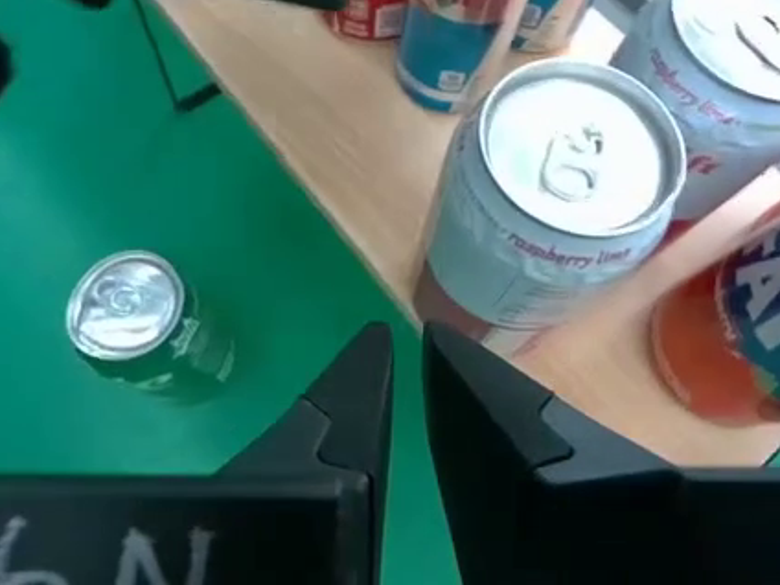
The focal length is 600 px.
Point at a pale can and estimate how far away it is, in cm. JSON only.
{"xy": [549, 199], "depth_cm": 15.4}
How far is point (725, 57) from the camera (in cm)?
16.8
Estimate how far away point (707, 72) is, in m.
0.166
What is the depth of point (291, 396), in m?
0.390
